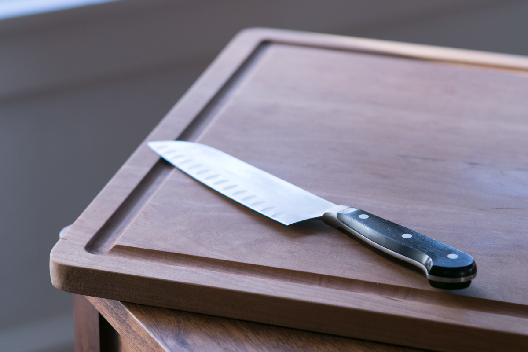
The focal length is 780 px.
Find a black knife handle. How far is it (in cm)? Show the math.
Location: (411, 248)
Endpoints: (337, 212), (473, 278)
Apparent size = √((473 − 337)² + (278 − 212)²) = 151 px
Real size ≈ 10.9 cm
Distance = focal length × real size ÷ apparent size = 780 × 10.9 ÷ 151 = 56.3 cm
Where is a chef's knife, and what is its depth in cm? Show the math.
Location: (314, 206)
Endpoints: (148, 143), (475, 275)
Apparent size = √((475 − 148)² + (275 − 143)²) = 353 px
Real size ≈ 28.3 cm
Distance = focal length × real size ÷ apparent size = 780 × 28.3 ÷ 353 = 62.5 cm
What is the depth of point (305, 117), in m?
0.787
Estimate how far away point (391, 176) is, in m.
0.687
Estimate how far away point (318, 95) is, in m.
0.836
